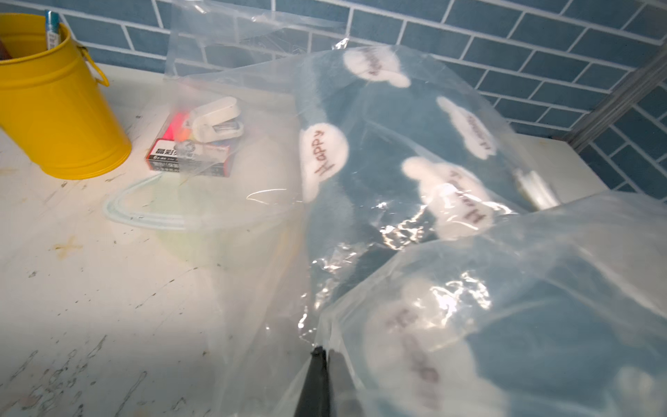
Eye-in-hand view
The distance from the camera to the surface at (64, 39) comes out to 22 cm.
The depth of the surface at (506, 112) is 50 cm.
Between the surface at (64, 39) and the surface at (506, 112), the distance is 69 cm.
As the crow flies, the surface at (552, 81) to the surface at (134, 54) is 78 cm.
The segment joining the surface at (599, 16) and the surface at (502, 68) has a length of 13 cm.
